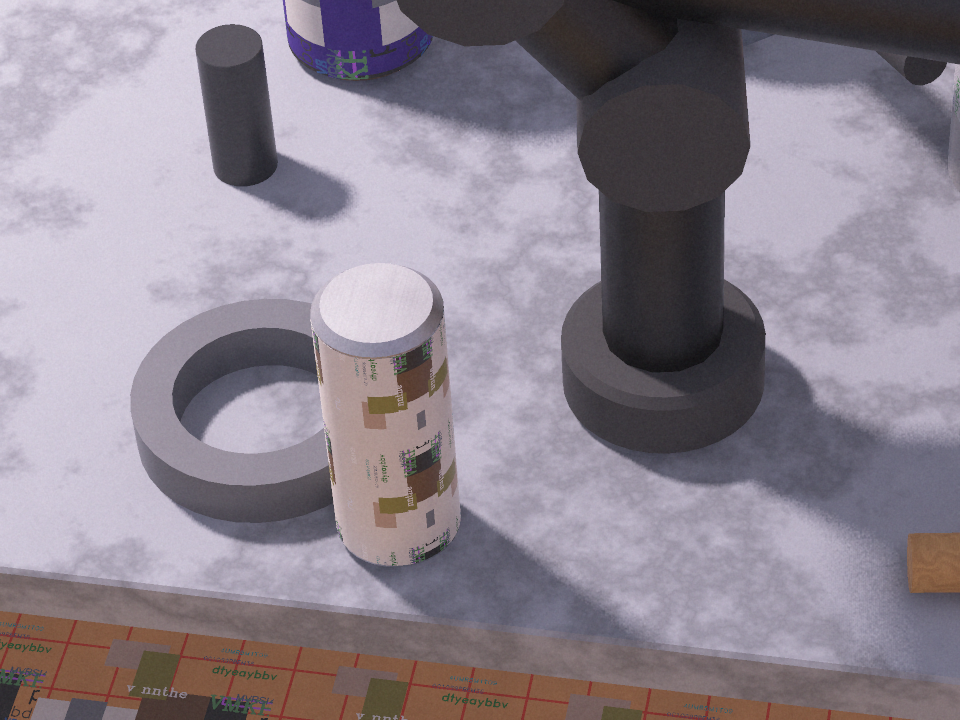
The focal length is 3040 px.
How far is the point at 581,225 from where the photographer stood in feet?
4.669

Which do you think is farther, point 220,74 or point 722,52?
point 220,74

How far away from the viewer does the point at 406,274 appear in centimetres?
121.3

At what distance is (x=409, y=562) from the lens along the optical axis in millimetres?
1275

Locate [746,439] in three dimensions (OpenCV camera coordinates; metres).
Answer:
(0.116, 0.035, 1.323)

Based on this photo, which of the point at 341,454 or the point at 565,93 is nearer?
the point at 341,454

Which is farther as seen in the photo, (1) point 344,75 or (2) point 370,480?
(1) point 344,75

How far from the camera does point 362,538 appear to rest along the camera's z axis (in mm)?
1269

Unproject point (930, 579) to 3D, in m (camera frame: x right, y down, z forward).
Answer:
(0.184, 0.090, 1.241)

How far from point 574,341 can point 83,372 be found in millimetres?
226

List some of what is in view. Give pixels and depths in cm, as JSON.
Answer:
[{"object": "cylinder", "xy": [237, 104], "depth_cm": 141.7}]

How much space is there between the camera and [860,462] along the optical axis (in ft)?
4.299

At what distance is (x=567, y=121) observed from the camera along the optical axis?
1475 mm

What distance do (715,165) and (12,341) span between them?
364mm

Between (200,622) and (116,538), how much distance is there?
0.052 meters

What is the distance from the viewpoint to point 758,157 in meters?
1.450

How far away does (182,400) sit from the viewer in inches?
53.01

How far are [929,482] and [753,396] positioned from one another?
3.32 inches
